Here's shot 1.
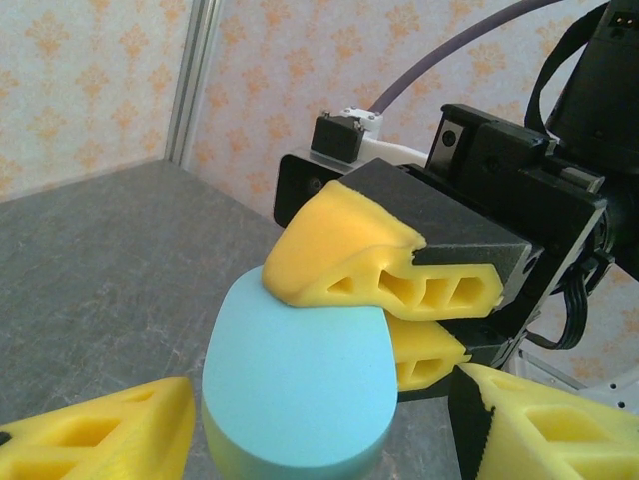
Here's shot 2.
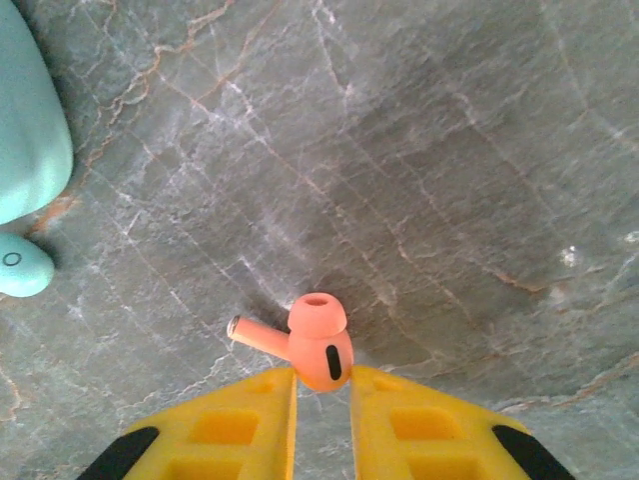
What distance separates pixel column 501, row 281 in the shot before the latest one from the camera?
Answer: It's 10.6 cm away.
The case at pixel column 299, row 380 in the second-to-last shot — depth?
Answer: That's 7.7 cm.
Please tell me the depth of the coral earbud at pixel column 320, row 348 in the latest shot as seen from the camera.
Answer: Maybe 9.0 cm.
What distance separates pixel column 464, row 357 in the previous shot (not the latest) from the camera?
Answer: About 12.5 cm.
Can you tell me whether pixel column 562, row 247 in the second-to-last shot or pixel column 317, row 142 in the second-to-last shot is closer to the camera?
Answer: It looks like pixel column 562, row 247 in the second-to-last shot is nearer.
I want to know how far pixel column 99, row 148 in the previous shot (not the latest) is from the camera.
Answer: I'd say 67.4 cm.
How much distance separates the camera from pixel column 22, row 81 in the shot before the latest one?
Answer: Pixel column 22, row 81 in the shot before the latest one sits about 50.5 cm away.
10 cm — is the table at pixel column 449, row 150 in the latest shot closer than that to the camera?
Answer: Yes
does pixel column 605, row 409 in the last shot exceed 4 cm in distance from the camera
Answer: Yes
